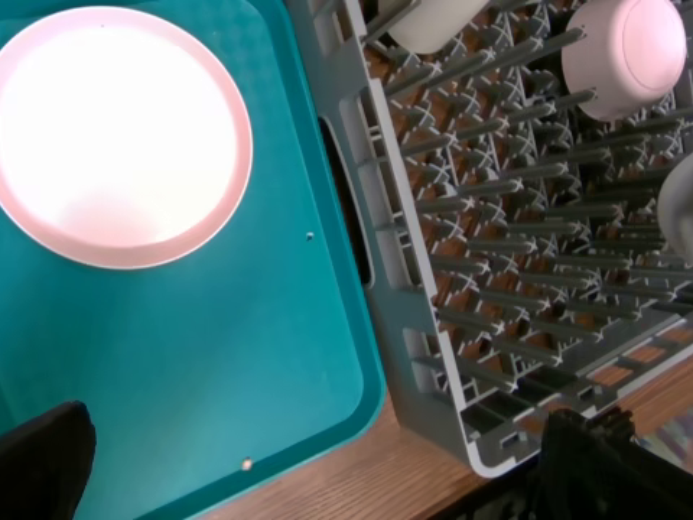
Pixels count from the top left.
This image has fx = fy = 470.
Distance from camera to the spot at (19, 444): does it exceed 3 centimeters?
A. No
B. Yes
B. Yes
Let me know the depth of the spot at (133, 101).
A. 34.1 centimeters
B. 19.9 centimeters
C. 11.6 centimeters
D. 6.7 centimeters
A. 34.1 centimeters
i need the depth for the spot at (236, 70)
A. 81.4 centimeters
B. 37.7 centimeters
B. 37.7 centimeters
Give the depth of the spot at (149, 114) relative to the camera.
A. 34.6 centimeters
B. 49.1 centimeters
A. 34.6 centimeters
